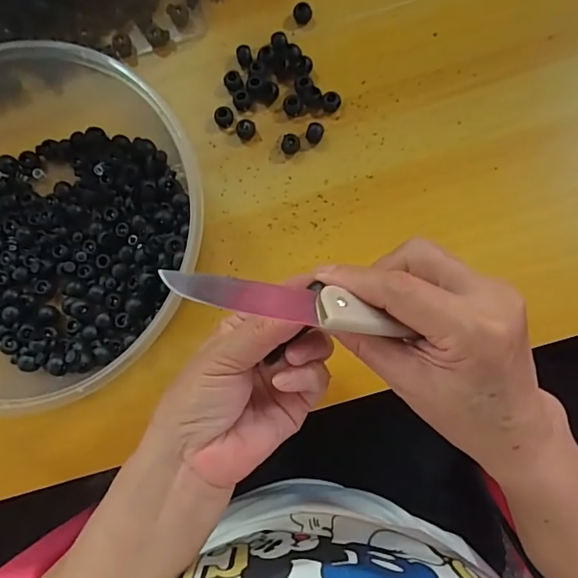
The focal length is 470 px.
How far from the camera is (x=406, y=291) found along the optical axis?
0.204 metres

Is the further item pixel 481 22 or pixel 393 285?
pixel 481 22

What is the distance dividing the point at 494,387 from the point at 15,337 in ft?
1.085

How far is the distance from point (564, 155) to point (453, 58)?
0.390 ft

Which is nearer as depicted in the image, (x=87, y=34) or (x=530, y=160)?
(x=530, y=160)

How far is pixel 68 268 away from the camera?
14.26 inches

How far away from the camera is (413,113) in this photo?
1.249 ft

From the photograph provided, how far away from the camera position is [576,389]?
0.878 metres

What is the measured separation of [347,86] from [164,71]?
0.158 m

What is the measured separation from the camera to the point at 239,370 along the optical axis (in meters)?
0.240

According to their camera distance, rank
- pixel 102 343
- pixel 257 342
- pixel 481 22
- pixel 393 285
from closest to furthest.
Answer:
1. pixel 393 285
2. pixel 257 342
3. pixel 102 343
4. pixel 481 22

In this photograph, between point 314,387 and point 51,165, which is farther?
point 51,165

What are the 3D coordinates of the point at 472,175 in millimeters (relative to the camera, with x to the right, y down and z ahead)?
(144, -89, 369)

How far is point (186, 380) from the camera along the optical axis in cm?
24.4

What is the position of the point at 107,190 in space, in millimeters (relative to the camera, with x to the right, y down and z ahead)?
(-145, -79, 375)

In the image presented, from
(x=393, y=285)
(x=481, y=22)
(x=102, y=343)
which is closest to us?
(x=393, y=285)

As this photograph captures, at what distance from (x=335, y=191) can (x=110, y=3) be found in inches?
10.08

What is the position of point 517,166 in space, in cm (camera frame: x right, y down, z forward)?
(17.9, -9.6, 36.9)

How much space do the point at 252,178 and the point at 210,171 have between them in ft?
0.117

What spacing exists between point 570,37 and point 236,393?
0.389m

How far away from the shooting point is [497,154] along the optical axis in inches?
14.64

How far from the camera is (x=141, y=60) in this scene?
41.0 cm

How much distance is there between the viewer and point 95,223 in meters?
0.373
